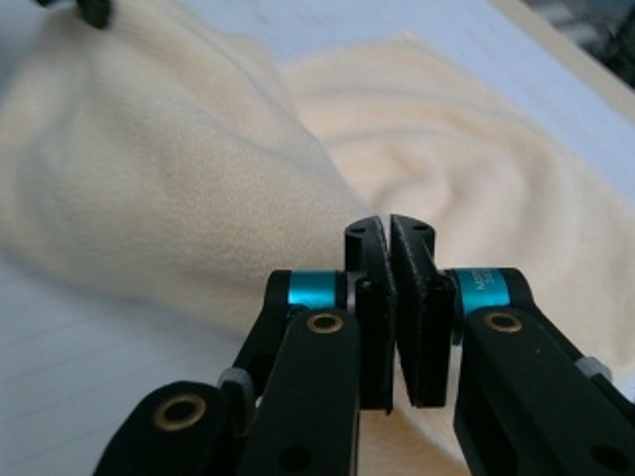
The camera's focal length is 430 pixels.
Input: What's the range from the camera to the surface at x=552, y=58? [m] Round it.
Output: About 0.42 metres
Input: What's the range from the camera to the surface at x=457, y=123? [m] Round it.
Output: About 0.35 metres
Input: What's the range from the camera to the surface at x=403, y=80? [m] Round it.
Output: About 0.38 metres
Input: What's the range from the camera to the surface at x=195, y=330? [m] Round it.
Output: About 0.23 metres
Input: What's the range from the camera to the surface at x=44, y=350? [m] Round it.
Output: About 0.22 metres
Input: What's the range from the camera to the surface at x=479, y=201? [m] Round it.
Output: About 0.30 metres
